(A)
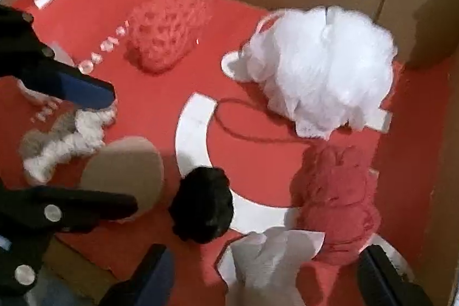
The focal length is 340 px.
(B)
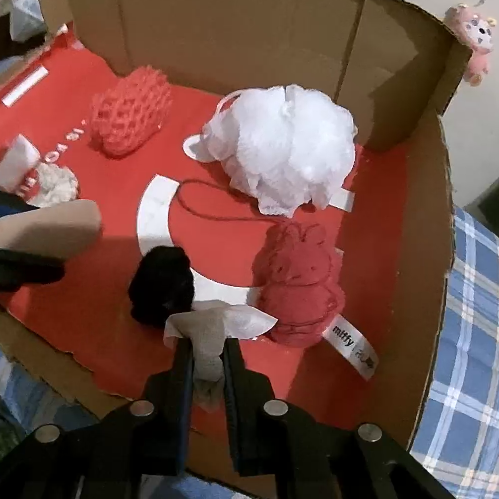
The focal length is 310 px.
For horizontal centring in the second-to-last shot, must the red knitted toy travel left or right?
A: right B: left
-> B
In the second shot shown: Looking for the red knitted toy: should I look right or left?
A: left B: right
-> A
